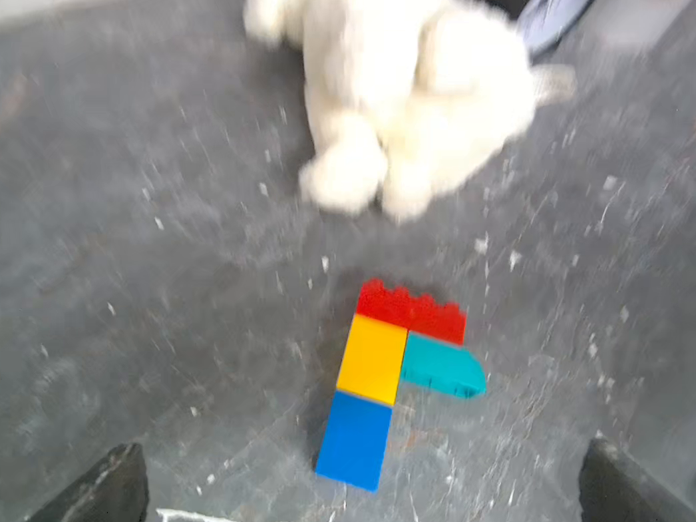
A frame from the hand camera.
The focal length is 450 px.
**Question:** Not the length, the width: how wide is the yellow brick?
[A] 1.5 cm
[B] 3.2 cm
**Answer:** [B]

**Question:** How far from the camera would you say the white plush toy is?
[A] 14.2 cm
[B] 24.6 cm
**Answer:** [B]

